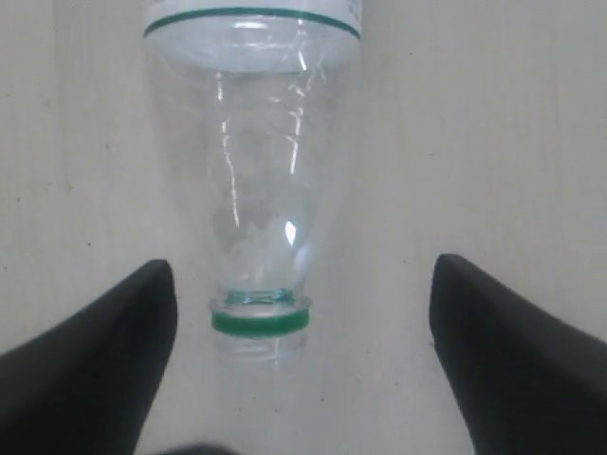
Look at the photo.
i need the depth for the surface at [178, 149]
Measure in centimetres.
18.4 cm
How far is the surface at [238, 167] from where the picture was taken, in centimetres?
17.6 cm
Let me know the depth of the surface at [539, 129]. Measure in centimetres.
16.8 cm
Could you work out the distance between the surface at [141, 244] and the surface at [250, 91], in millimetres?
74 mm
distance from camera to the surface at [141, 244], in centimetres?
18.7 cm
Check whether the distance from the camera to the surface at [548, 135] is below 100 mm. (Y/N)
N
